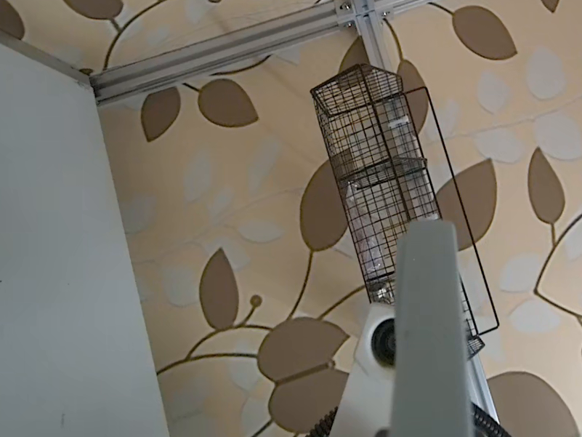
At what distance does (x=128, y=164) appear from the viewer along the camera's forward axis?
849 millimetres

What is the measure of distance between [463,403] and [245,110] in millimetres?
770

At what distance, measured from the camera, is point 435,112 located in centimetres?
72.1

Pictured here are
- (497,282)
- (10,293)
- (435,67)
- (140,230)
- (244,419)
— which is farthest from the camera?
(140,230)

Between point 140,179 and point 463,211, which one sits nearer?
point 463,211

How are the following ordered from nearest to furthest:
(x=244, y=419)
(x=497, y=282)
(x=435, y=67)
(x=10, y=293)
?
(x=10, y=293) → (x=497, y=282) → (x=435, y=67) → (x=244, y=419)

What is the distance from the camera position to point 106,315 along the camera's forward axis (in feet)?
2.23

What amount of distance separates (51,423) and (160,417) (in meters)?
0.18

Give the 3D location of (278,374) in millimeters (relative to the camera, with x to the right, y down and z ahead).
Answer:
(-7, 213, 767)

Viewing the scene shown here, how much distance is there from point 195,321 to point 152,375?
9.8 cm

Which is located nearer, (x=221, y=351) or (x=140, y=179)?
(x=221, y=351)

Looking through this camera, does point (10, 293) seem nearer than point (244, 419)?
Yes

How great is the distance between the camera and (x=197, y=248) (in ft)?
2.67

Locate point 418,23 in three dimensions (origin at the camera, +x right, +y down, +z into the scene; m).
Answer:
(0.203, -0.292, 0.738)

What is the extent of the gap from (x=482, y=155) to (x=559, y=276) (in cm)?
20.7

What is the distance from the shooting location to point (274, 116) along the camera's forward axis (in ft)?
2.62

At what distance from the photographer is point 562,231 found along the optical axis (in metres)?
0.66

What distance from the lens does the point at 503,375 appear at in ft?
2.20

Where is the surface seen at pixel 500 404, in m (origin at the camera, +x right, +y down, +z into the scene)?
(0.301, 0.253, 0.669)

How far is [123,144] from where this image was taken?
2.803ft

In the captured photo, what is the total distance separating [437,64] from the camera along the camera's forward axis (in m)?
0.73

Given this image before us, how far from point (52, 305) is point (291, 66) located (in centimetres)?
43.5

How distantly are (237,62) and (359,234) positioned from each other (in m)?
0.37
